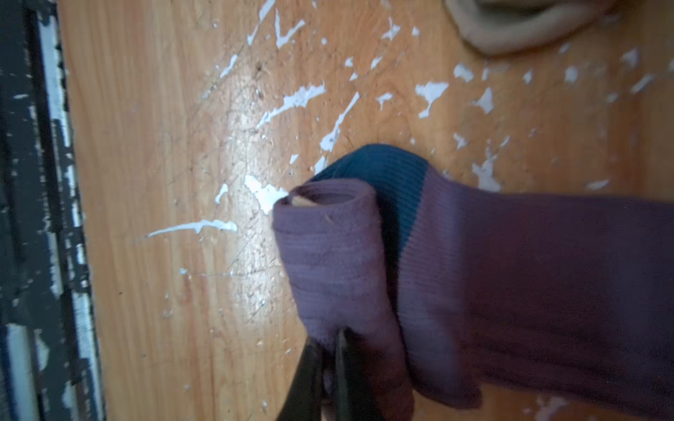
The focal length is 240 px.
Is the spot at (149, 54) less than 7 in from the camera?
yes
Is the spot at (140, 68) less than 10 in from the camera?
yes
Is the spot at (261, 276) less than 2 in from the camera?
no
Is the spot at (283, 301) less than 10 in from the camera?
yes
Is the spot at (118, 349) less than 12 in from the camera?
yes
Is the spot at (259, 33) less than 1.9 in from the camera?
no
